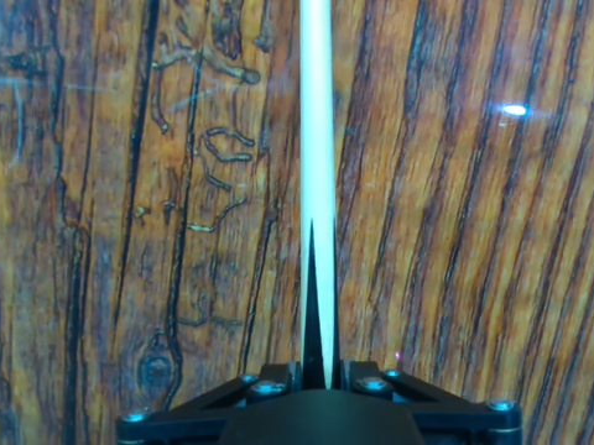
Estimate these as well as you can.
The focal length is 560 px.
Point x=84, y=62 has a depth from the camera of 0.282 meters.
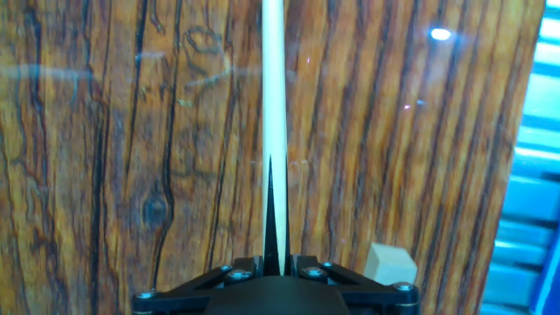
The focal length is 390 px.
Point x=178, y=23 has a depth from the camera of 0.289 meters.
